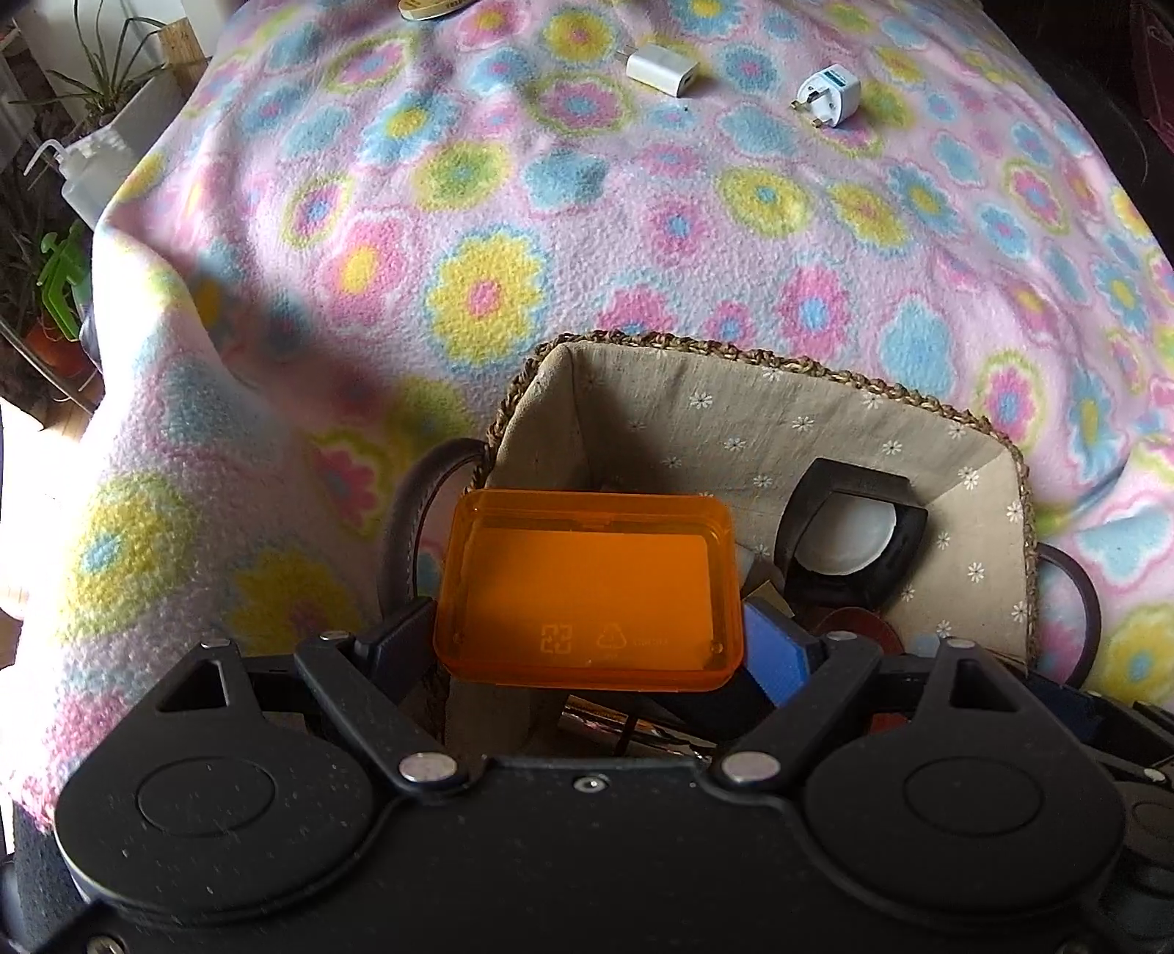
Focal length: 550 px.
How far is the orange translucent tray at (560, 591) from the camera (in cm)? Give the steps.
Actual size ≈ 7.7 cm
Opposite edges: (442, 585), (738, 596)
Size in pixels = √((738 − 442)² + (596 − 585)²) = 296 px
Distance from the camera = focal length × actual size / size in pixels = 550 × 7.7 / 296 = 14.3 cm
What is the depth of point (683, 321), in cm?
23.1
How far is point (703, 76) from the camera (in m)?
0.301
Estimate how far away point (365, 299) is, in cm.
23.6
